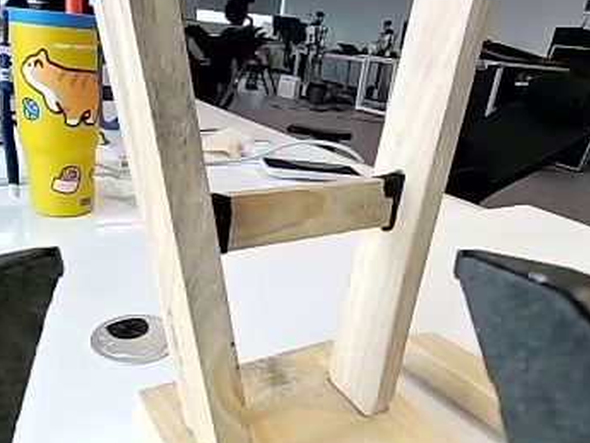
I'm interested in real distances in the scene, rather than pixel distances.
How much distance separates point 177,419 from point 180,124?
0.495 feet

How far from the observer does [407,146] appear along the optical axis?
268 millimetres

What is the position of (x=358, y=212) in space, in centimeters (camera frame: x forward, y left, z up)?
(25.5, -3.0, 0.4)

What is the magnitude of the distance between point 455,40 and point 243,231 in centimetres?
13.7

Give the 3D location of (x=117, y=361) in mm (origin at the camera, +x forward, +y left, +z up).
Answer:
(320, 113, -89)

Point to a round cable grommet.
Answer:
(125, 337)

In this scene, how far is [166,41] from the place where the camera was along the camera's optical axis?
0.169 m

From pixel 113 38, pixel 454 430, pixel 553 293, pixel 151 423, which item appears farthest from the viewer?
pixel 454 430

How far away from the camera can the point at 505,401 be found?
81mm

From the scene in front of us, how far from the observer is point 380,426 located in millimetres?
268

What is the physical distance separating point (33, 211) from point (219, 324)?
1.409 ft

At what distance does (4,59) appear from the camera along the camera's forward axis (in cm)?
50.7

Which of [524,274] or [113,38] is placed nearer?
[524,274]

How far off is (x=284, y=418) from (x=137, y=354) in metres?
0.116

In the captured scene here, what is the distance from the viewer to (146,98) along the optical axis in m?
0.169

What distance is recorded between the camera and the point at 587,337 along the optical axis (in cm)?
6.6

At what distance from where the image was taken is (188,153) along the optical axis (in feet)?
0.595

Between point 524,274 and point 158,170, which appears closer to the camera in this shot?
point 524,274
